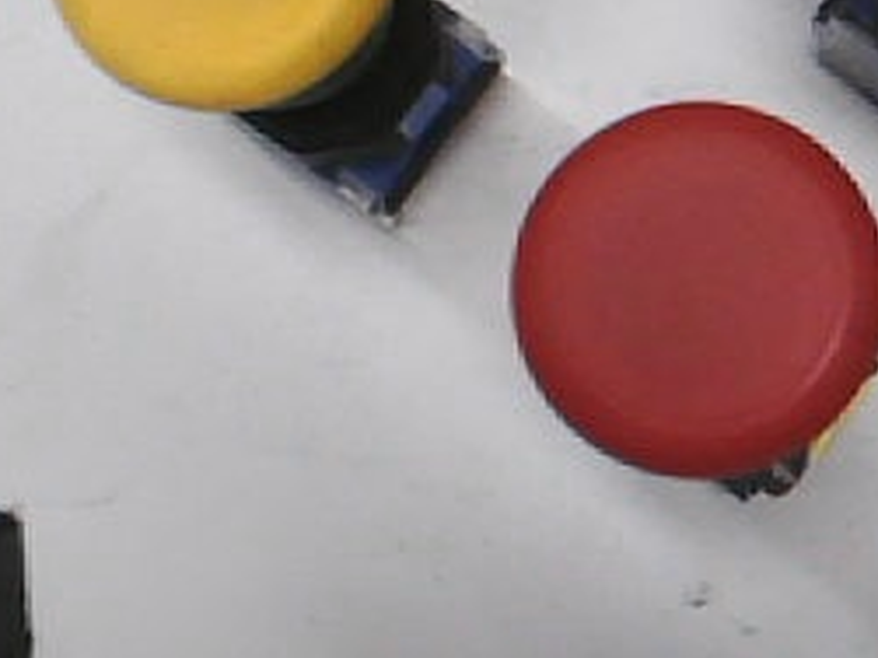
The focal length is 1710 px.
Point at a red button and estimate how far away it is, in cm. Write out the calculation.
Position in the image: (697, 257)
Edges: (568, 159), (830, 421)
Apparent span = √((830 - 568)² + (421 - 159)²) = 371 px
Actual span ≈ 3.7 cm
Depth = focal length × actual span / apparent span = 1710 × 3.7 / 371 = 17.1 cm
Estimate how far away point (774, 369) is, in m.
0.17
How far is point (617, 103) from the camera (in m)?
0.25
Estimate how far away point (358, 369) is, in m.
0.25
